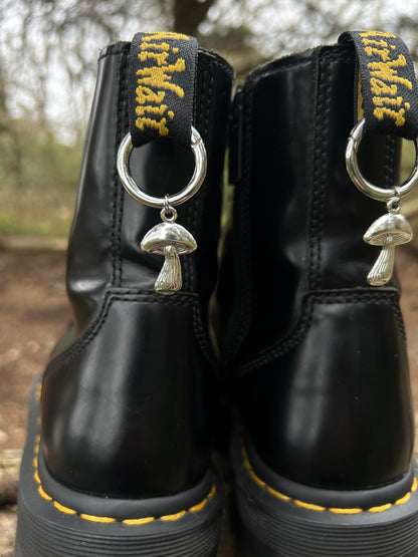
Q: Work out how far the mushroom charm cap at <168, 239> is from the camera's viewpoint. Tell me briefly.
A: 9.7 inches from the camera.
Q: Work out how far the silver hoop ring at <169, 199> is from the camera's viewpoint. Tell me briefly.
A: 10.0 inches from the camera.
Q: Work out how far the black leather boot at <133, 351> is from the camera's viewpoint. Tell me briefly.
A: 10.3 inches from the camera.
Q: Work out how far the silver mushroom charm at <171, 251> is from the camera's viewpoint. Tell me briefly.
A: 9.8 inches from the camera.
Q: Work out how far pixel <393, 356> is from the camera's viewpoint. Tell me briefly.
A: 10.9 inches from the camera.
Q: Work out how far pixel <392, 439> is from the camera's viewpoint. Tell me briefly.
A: 10.8 inches from the camera.
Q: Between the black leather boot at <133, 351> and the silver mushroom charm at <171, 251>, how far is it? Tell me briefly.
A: About 1.7 inches.
